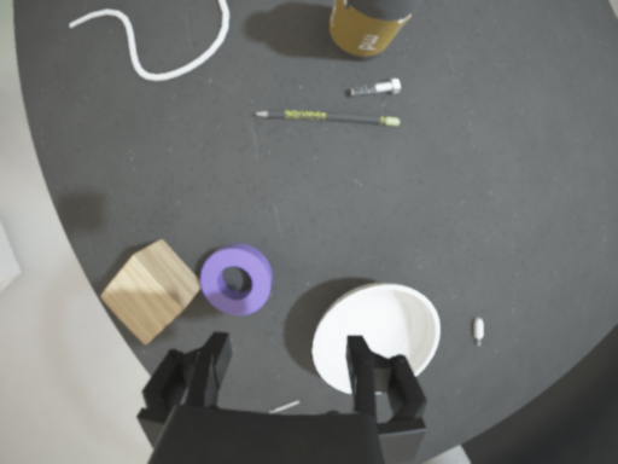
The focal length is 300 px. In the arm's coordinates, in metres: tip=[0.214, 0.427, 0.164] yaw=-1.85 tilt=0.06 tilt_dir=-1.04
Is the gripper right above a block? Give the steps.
Block: at (151, 290)
Where the gripper would land: (290, 264)
Gap right in the image ≈ -0.109 m
Gap up in the image ≈ -0.004 m
Image right, in the arm's axes = (cos(yaw), sin(yaw)) = (cos(-1.85), sin(-1.85)) = (-0.276, -0.961)
Image up, in the arm's axes = (-sin(yaw), cos(yaw)) = (0.961, -0.276)
Move = gap right × image right + gap up × image up = -0.109 × (-0.276, -0.961) + (-0.004) × (0.961, -0.276) = (0.026, 0.106) m
Target = tip + move = (0.214, 0.427) + (0.026, 0.106) = (0.240, 0.533) m
Length of the move = √(0.026² + 0.106²) = 0.109 m
Lined up (within 0.02 m)? 0.109 ≥ 0.02, so no
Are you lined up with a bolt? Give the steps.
Bolt: at (377, 87)
Where the gripper would land: (290, 264)
Gap right in the image ≈ 0.073 m
Gap up in the image ≈ 0.158 m
Image right, in the arm's axes = (cos(yaw), sin(yaw)) = (cos(-1.85), sin(-1.85)) = (-0.276, -0.961)
Image up, in the arm's axes = (-sin(yaw), cos(yaw)) = (0.961, -0.276)
Move = gap right × image right + gap up × image up = 0.073 × (-0.276, -0.961) + 0.158 × (0.961, -0.276) = (0.132, -0.114) m
Target = tip + move = (0.214, 0.427) + (0.132, -0.114) = (0.346, 0.313) m
Length of the move = √(0.132² + (-0.114)²) = 0.174 m
Lined up (within 0.02 m)? 0.174 ≥ 0.02, so no
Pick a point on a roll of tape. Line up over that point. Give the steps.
Roll of tape: at (227, 295)
Where the gripper would land: (290, 264)
Gap right in the image ≈ -0.057 m
Gap up in the image ≈ -0.025 m
Image right, in the arm's axes = (cos(yaw), sin(yaw)) = (cos(-1.85), sin(-1.85)) = (-0.276, -0.961)
Image up, in the arm's axes = (-sin(yaw), cos(yaw)) = (0.961, -0.276)
Move = gap right × image right + gap up × image up = -0.057 × (-0.276, -0.961) + (-0.025) × (0.961, -0.276) = (-0.008, 0.062) m
Target = tip + move = (0.214, 0.427) + (-0.008, 0.062) = (0.206, 0.489) m
Length of the move = √((-0.008)² + 0.062²) = 0.063 m
Lined up already (within 0.02 m)? 0.063 ≥ 0.02, so no
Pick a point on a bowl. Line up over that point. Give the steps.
Bowl: at (380, 325)
Where the gripper would land: (290, 264)
Gap right in the image ≈ 0.088 m
Gap up in the image ≈ -0.064 m
Image right, in the arm's axes = (cos(yaw), sin(yaw)) = (cos(-1.85), sin(-1.85)) = (-0.276, -0.961)
Image up, in the arm's axes = (-sin(yaw), cos(yaw)) = (0.961, -0.276)
Move = gap right × image right + gap up × image up = 0.088 × (-0.276, -0.961) + (-0.064) × (0.961, -0.276) = (-0.086, -0.067) m
Target = tip + move = (0.214, 0.427) + (-0.086, -0.067) = (0.128, 0.360) m
Length of the move = √((-0.086)² + (-0.067)²) = 0.109 m
Lined up already (within 0.02 m)? 0.109 ≥ 0.02, so no
